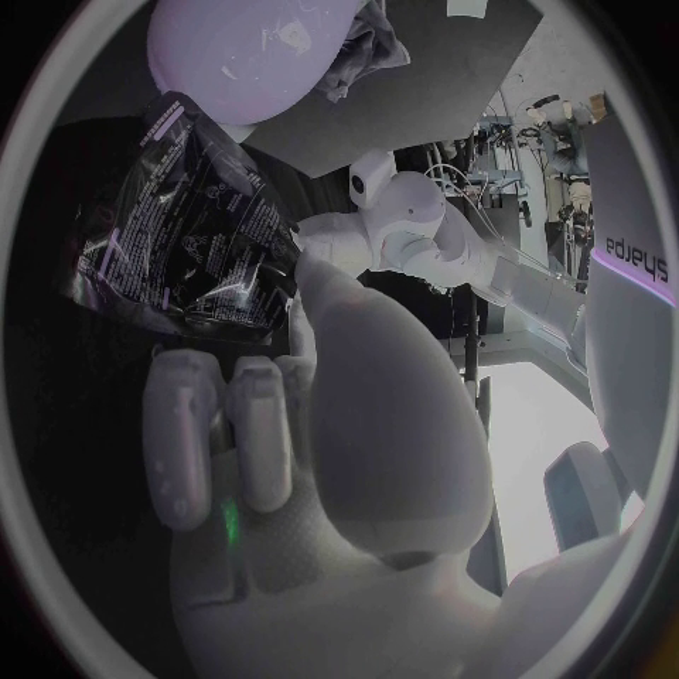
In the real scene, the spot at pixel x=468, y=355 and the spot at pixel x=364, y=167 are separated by 23.5 inches, point to point.
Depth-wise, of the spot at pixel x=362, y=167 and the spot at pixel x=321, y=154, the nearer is the spot at pixel x=362, y=167.
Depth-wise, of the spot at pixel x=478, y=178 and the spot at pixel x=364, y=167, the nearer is the spot at pixel x=364, y=167.
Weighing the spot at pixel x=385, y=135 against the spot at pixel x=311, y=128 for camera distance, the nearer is the spot at pixel x=311, y=128.
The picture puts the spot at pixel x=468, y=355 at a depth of 22.0 inches.
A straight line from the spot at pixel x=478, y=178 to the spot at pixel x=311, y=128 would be 48.8 inches long.
